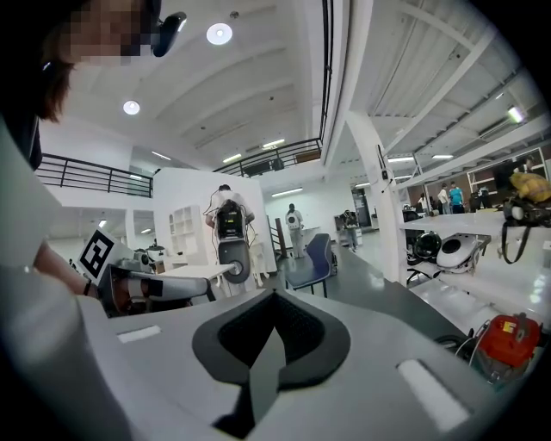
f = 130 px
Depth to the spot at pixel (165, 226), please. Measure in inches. 124.9in or so.
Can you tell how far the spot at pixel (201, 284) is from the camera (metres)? Looks like 0.145m.
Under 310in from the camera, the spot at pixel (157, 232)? Yes.
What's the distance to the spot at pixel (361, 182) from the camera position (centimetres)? Approximately 487.5cm.
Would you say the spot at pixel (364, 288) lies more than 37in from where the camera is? Yes.
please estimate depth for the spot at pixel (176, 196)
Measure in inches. It's 122.7in away.
